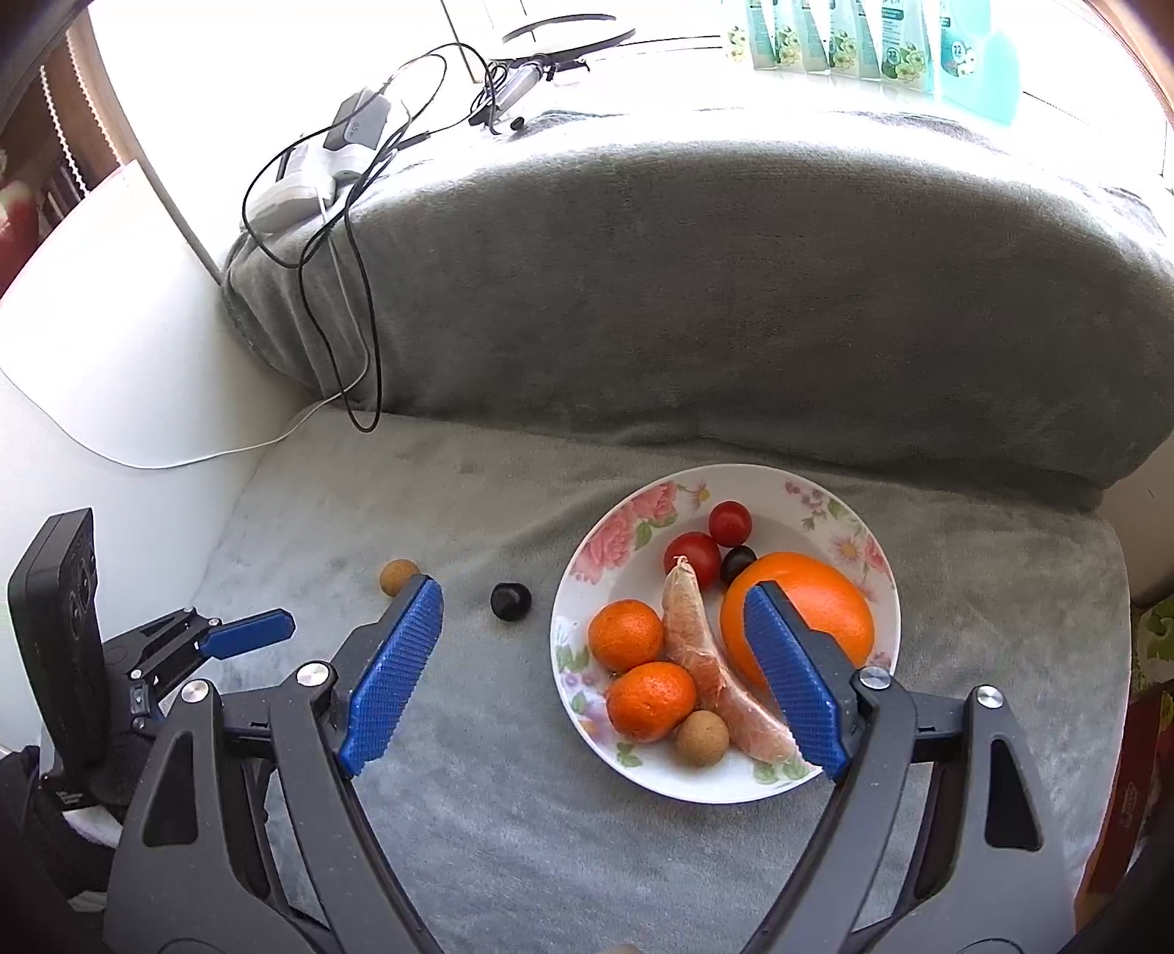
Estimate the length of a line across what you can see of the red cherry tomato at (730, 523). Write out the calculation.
Actual size ≈ 2.5 cm
Endpoints: (730, 501), (730, 547)
Size in pixels = 547 − 501 = 46 px
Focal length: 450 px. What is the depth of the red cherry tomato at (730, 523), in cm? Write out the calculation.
Depth = focal length × actual size / size in pixels = 450 × 2.5 / 46 = 24.5 cm
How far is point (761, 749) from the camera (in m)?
0.162
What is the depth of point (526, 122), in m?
0.223
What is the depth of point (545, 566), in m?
0.278
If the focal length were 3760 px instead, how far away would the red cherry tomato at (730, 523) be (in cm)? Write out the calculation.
Depth = focal length × actual size / size in pixels = 3760 × 2.5 / 46 = 204.3 cm
